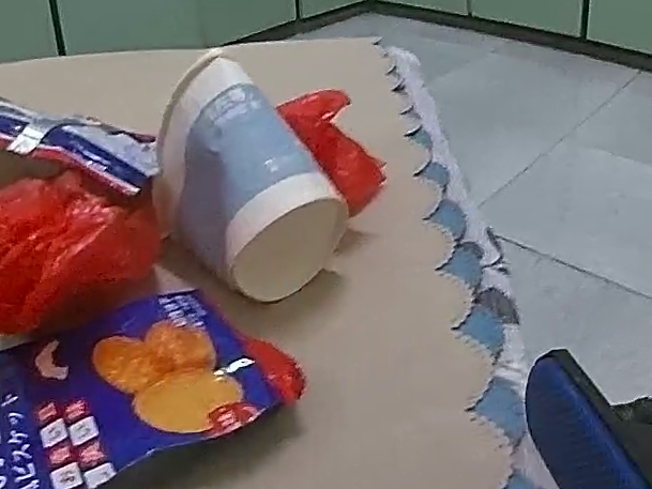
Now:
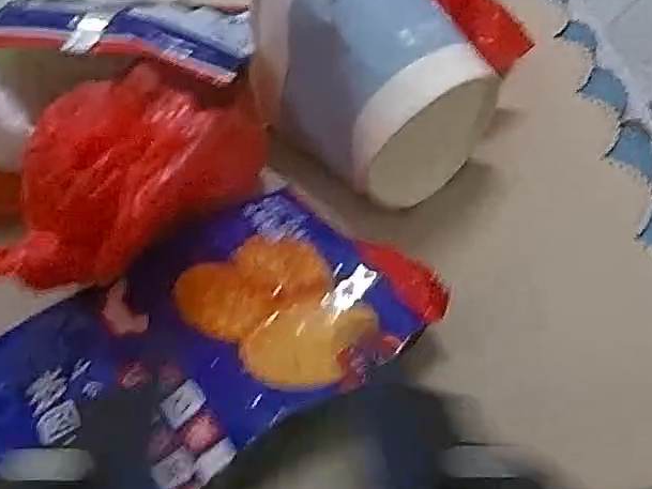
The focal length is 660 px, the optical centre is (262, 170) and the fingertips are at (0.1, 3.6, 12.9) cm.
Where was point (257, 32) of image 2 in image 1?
[161, 157]
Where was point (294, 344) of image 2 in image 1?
[176, 400]
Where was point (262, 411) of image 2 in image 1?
[143, 444]
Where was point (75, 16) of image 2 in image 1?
[19, 124]
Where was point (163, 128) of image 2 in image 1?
[79, 218]
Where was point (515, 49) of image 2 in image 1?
[370, 182]
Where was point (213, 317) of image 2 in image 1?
[118, 375]
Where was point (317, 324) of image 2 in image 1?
[198, 388]
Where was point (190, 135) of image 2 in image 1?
[97, 222]
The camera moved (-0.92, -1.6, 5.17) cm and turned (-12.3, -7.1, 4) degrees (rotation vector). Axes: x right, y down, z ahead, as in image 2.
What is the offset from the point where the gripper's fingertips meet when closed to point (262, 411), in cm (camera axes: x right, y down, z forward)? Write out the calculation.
Same point in image 1: (143, 444)
Lens distortion: too large to triangulate
Estimated depth ≈ 13.6 cm
Right of the camera ≈ 0.0 cm
Down from the camera ≈ 5.2 cm
Offset = (right, down, depth) − fingertips = (0.0, 5.2, 13.6) − (0.1, 3.6, 12.9) = (-0.1, 1.6, 0.7) cm
Would the fingertips close on that exact spot? maybe
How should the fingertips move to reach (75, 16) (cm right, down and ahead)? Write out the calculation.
Same point in image 1: (19, 124)
Lens distortion: too large to triangulate
Estimated depth ≈ 21.1 cm
Right of the camera ≈ -6.3 cm
Down from the camera ≈ -5.2 cm
Offset = (right, down, depth) − fingertips = (-6.3, -5.2, 21.1) − (0.1, 3.6, 12.9) = (-6.4, -8.8, 8.2) cm
Would the fingertips close on that exact spot? no
